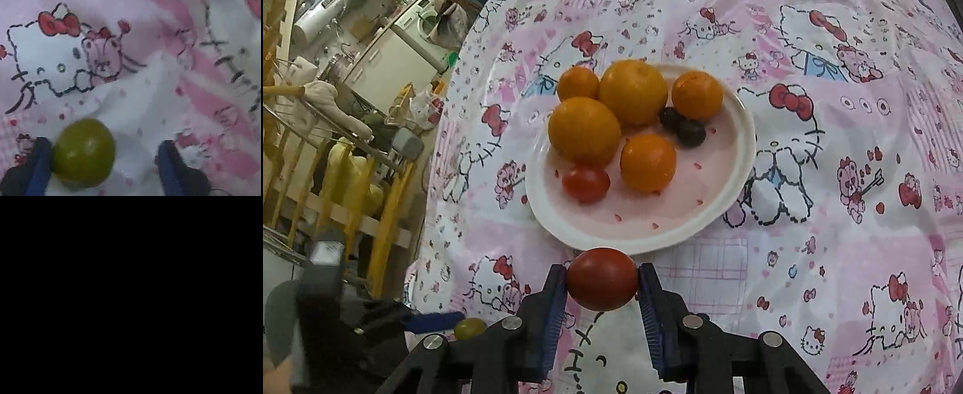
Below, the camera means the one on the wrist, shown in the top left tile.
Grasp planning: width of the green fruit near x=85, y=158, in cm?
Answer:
roughly 2.9 centimetres
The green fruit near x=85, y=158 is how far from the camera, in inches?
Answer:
Roughly 4.3 inches.
